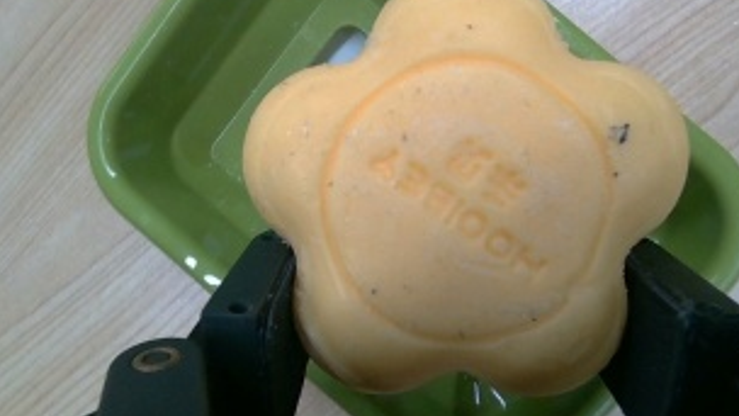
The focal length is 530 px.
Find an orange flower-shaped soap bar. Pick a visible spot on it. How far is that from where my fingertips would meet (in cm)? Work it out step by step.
Where the fingertips would meet: at (441, 265), depth ≈ 11.2 cm
Orange flower-shaped soap bar: at (467, 161), depth ≈ 5.9 cm
Ahead = object depth − fingertip depth = 5.9 − 11.2 = -5.3 cm
Right of the fingertips ≈ -0.2 cm
Down from the fingertips ≈ -1.2 cm
Distance = √(ahead² + right² + down²) = √((-5.3)² + (-0.2)² + (-1.2)²) = 5.4 cm
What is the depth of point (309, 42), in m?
0.137
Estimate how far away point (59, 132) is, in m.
0.155
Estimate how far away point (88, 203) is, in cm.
15.6
